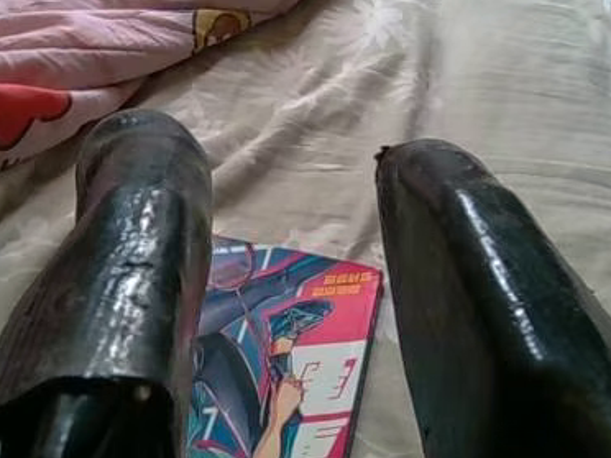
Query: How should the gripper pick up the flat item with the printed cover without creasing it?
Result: Grip it gently by one edge and lift it slowly while keeping it flat.
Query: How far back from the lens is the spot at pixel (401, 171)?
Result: roughly 3.4 in
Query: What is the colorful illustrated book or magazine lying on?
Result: It is lying on the pale, wrinkled sheet.
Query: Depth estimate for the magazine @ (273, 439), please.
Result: roughly 13.8 in
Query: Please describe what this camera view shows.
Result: Two shiny black gripper fingers reach in from the bottom of the view over a pale, wrinkled sheet with a faint flower pattern. A book or magazine with a bright illustrated cover lies between them. Pink fabric with red and yellowish printed designs is bunched in the upper left.
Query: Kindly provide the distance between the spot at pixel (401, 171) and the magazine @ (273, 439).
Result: roughly 11.4 in
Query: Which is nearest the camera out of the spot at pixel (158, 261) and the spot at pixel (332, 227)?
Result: the spot at pixel (158, 261)
